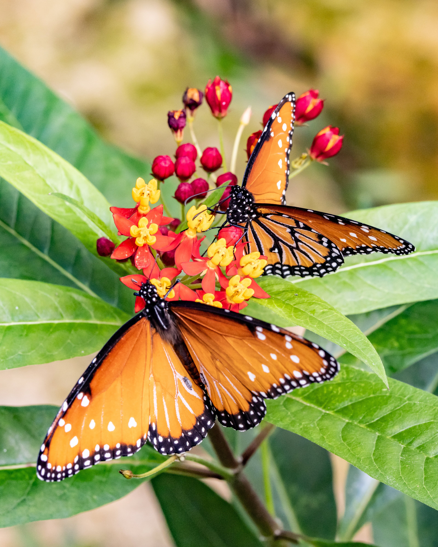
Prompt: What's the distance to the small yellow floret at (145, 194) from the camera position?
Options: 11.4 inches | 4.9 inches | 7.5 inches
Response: 7.5 inches

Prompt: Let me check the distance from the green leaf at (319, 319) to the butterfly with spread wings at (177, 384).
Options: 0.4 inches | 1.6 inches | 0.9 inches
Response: 1.6 inches

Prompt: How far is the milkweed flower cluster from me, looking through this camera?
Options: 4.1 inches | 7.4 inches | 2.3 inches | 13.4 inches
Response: 7.4 inches

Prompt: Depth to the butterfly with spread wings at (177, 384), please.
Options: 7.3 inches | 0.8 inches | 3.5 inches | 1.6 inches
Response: 7.3 inches

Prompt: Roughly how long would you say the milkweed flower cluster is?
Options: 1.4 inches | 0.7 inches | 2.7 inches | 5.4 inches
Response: 2.7 inches

